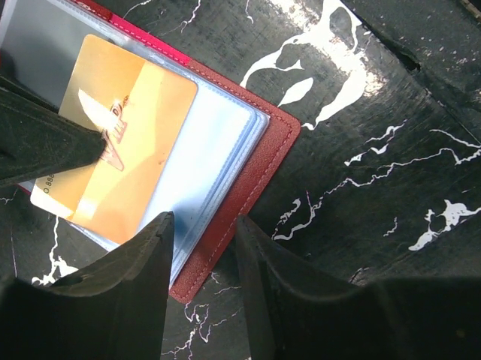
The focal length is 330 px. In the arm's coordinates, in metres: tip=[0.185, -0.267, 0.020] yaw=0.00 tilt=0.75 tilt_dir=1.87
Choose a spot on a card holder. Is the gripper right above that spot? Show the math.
Card holder: at (241, 142)
Going straight down, the gripper lands at: (205, 219)
Gap right in the image ≈ 0.016 m
Gap up in the image ≈ 0.036 m
Image right, in the arm's axes = (cos(yaw), sin(yaw)) = (cos(0.00), sin(0.00)) = (1.000, 0.000)
Image up, in the arm's axes = (-sin(yaw), cos(yaw)) = (0.000, 1.000)
Move = gap right × image right + gap up × image up = 0.016 × (1.000, 0.000) + 0.036 × (0.000, 1.000) = (0.016, 0.036) m
Target = tip + move = (0.185, -0.267) + (0.016, 0.036) = (0.201, -0.231) m
Distance to move = √(0.016² + 0.036²) = 0.039 m
Lined up (within 0.02 m)? 0.039 ≥ 0.02, so no
